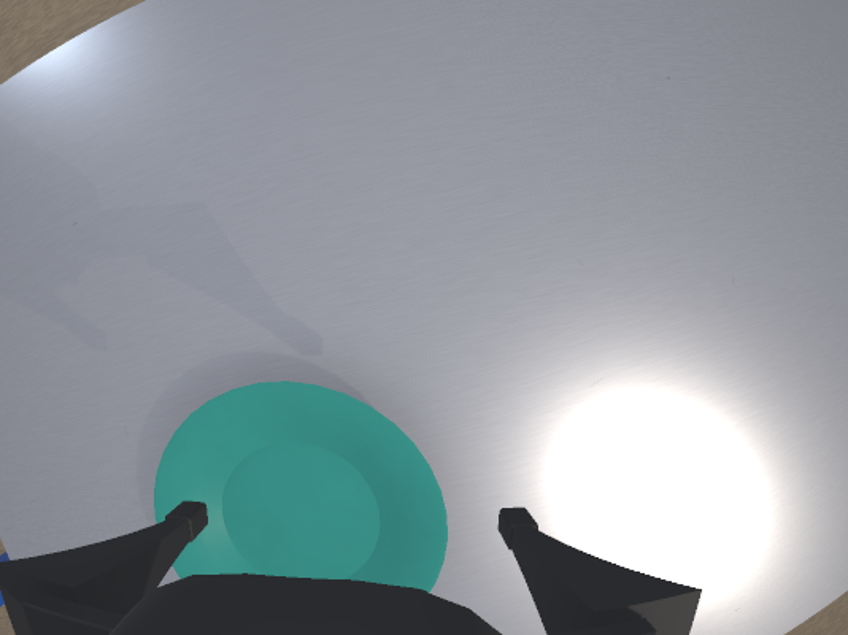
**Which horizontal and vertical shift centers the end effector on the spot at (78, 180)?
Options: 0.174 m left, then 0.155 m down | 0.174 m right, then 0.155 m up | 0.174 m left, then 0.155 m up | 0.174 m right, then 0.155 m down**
0.174 m left, then 0.155 m up

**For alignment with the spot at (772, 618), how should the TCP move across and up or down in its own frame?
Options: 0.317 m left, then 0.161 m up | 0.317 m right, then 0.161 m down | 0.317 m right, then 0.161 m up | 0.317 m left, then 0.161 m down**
0.317 m right, then 0.161 m down

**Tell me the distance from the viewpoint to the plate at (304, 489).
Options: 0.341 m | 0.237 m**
0.237 m

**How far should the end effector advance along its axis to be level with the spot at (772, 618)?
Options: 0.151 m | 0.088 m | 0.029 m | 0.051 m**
0.088 m

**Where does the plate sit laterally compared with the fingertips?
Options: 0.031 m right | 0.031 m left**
0.031 m left

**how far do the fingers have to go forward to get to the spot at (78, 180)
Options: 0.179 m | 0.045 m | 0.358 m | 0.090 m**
0.090 m

